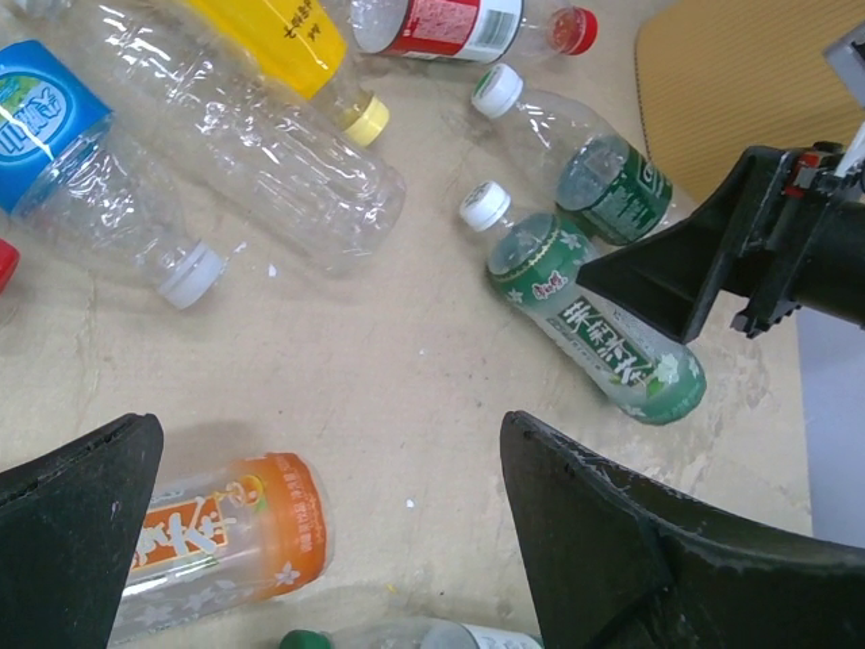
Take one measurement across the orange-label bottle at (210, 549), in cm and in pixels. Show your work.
True size ≈ 5.7 cm
Opposite edges: (190, 479), (227, 609)
Apparent size = √((227 − 190)² + (609 − 479)²) = 135 px
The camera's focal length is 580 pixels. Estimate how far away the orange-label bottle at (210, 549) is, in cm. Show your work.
Depth = focal length × true size / apparent size = 580 × 5.7 / 135 = 24.5 cm
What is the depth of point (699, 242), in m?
0.294
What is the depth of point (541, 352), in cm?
43.2
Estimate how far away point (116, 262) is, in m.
0.269
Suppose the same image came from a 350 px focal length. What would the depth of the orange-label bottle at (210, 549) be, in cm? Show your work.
Depth = focal length × true size / apparent size = 350 × 5.7 / 135 = 14.8 cm
